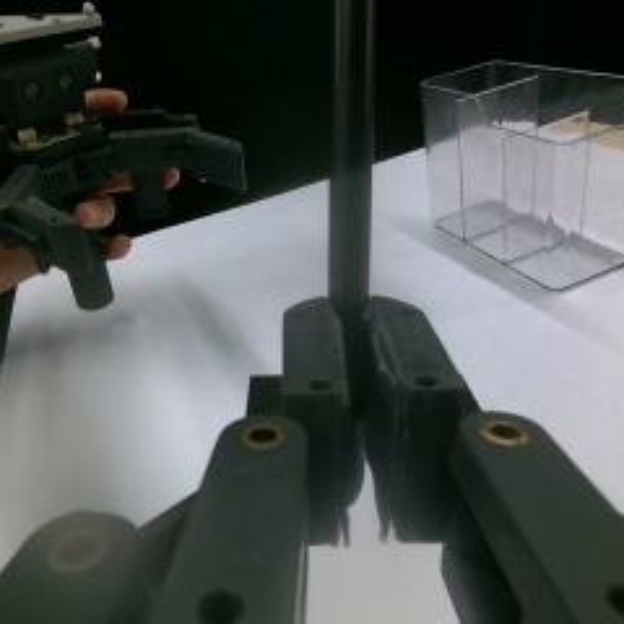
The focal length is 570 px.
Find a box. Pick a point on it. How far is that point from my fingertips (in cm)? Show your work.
Where the fingertips would meet: at (342, 344), depth: about 11.2 cm
Box: at (487, 110), depth: about 32.0 cm
Ahead = object depth - fingertip depth = 32.0 - 11.2 = 20.8 cm
Right of the fingertips: about 9.9 cm
Down from the fingertips: about -12.1 cm
Straight-line distance = sqrt(ahead^2 + right^2 + down^2) = sqrt(20.8^2 + 9.9^2 + (-12.1)^2) = 26.0 cm
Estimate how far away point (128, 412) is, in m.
0.30
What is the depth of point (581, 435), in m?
0.23
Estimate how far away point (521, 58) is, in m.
0.95
